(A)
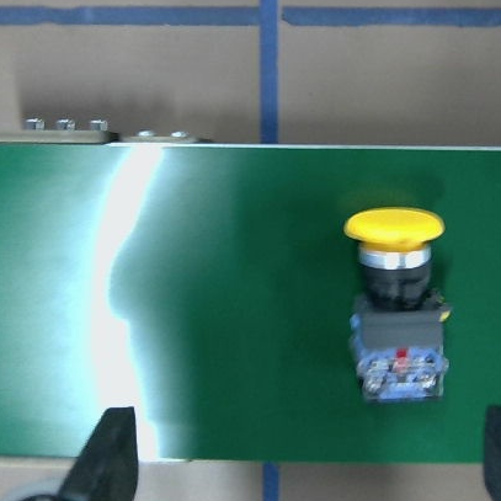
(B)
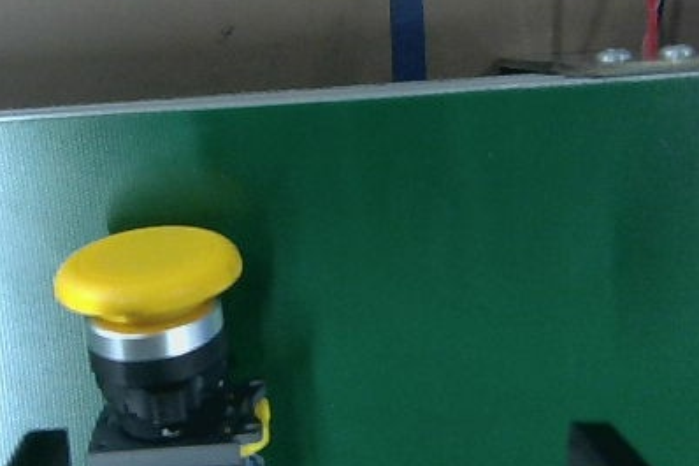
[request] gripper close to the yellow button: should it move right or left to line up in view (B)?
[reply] Left
